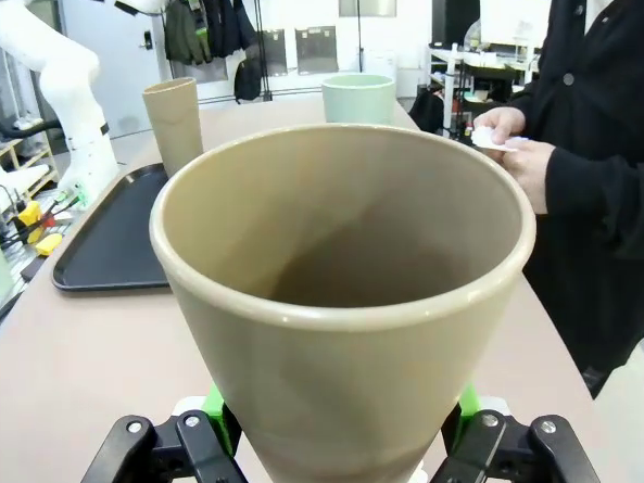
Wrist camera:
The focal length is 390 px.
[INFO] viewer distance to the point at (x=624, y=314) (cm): 41.3
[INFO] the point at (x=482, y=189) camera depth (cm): 9.5
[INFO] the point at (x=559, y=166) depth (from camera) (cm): 36.5
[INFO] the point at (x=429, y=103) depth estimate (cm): 296.5
